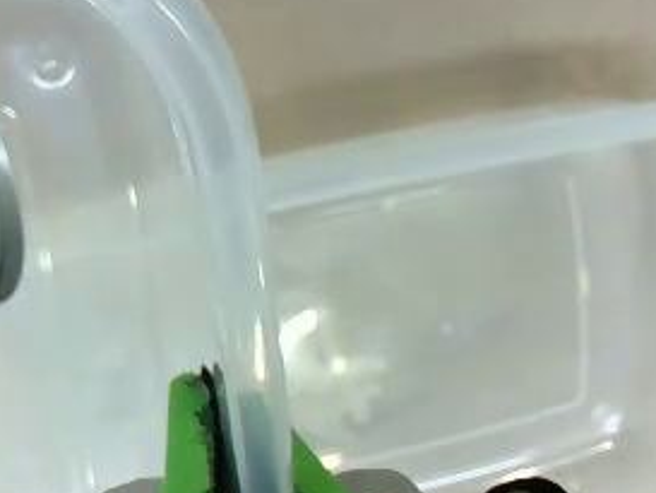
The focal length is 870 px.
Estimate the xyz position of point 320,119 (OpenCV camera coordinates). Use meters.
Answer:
(-0.002, -0.047, 0.323)

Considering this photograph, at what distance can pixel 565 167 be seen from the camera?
0.344 m

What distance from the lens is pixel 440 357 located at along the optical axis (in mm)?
366

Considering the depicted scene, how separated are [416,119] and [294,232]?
6.4 centimetres

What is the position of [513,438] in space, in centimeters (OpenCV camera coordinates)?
(8.6, 8.7, 38.7)

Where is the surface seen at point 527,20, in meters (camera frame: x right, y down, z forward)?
(0.078, -0.085, 0.321)

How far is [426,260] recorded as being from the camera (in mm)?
349

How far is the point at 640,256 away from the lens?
1.194ft

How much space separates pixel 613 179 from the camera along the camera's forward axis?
1.145 feet

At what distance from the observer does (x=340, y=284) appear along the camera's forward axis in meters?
0.348

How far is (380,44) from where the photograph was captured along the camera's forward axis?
1.038 feet

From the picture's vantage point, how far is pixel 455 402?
0.375m

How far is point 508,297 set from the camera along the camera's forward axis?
0.361 meters

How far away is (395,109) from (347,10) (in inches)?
1.64
